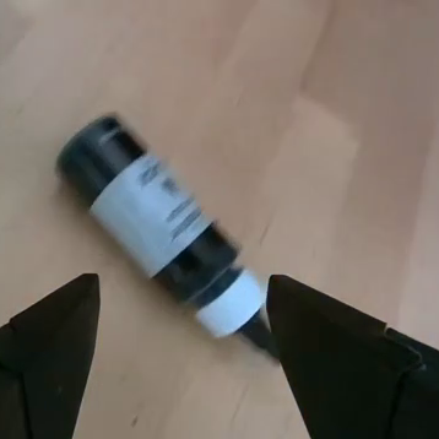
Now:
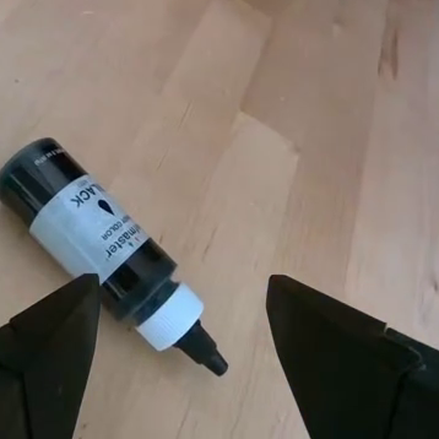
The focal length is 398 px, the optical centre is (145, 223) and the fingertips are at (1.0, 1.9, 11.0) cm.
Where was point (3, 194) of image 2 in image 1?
[65, 171]
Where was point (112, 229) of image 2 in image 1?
[175, 212]
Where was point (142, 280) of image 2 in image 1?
[205, 264]
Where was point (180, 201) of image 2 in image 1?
[238, 185]
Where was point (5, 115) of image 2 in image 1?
[63, 92]
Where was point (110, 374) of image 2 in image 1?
[167, 358]
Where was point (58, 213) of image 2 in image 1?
[120, 194]
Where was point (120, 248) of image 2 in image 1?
[184, 231]
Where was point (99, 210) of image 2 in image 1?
[163, 192]
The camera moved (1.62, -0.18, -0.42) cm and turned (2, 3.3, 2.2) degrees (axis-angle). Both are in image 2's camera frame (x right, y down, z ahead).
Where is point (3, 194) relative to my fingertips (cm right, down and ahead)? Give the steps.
In image 1: (65, 171)
Lens distortion: small
With the camera's turn undone = (65, 171) rotated by (-2, -3.3, -2.2) degrees = (40, 188)
Shift in x = 40 − 3 = 37 px
Pixels from centre = 40 − 145 = -105 px
Depth = (focal length × move right − pixels from centre × move ahead) / shift = (398 × 1.62 − (-105) × (-0.42)) / 37 = (644.76 − 44.1) / 37 = 600.66 / 37 = 16.2 cm
Right of the camera = (x − centre x) × depth / focal length = (3 − 145) × 16.2 / 398 = -5.8 cm
Down from the camera = (y − centre y) × depth / focal length = (194 − 223) × 16.2 / 398 = -1.2 cm
Offset = (right, down, depth) − fingertips = (-5.8, -1.2, 16.2) − (1.0, 1.9, 11.0) = (-6.8, -3.1, 5.2) cm
Is that point where the fingertips would close? no
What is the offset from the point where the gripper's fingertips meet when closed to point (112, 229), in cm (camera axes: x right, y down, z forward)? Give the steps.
In image 1: (175, 212)
Lens distortion: small
With the camera's turn undone = (175, 212) rotated by (-2, -3.3, -2.2) degrees = (152, 225)
Shift in x = 152 − 112 = 40 px
Pixels from centre = 152 − 145 = 7 px
Depth = (focal length × move right − pixels from centre × move ahead) / shift = (398 × 1.62 − 7 × (-0.42)) / 40 = (644.76 − (-2.94)) / 40 = 647.7 / 40 = 16.2 cm
Right of the camera = (x − centre x) × depth / focal length = (112 − 145) × 16.2 / 398 = -1.3 cm
Down from the camera = (y − centre y) × depth / focal length = (229 − 223) × 16.2 / 398 = 0.2 cm
Offset = (right, down, depth) − fingertips = (-1.3, 0.2, 16.2) − (1.0, 1.9, 11.0) = (-2.3, -1.7, 5.2) cm
Is that point where the fingertips would close? no
